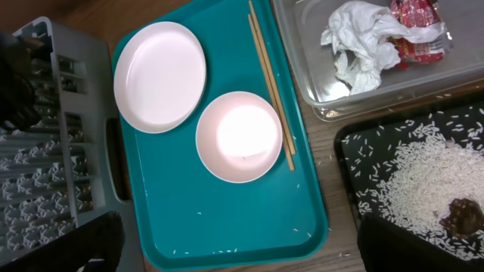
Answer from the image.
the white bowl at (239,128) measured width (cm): 12.3
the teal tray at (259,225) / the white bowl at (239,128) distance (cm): 14.3
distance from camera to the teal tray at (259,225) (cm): 35.3
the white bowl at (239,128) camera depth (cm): 36.6
